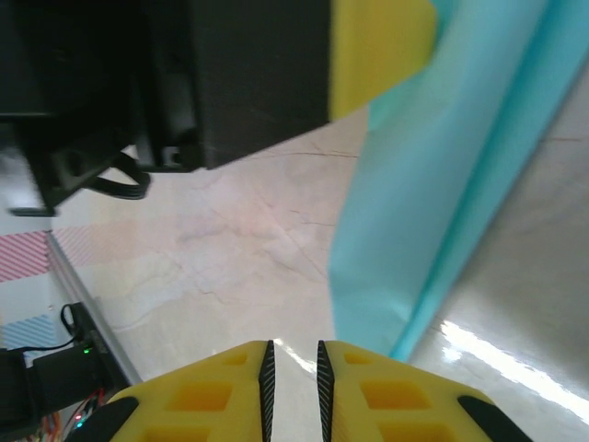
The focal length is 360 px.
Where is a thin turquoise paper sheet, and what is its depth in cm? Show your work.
Pixel: (453, 137)
Edge pixels: (371, 114), (505, 195)
Size in pixels = sqrt((505 - 371)^2 + (195 - 114)^2) = 157 px
True size ≈ 4.7 cm
Distance from the camera = focal length * true size / size in pixels = 360 * 4.7 / 157 = 10.8 cm
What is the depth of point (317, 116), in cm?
8.8
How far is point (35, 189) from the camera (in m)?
0.075
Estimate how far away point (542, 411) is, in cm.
9.6
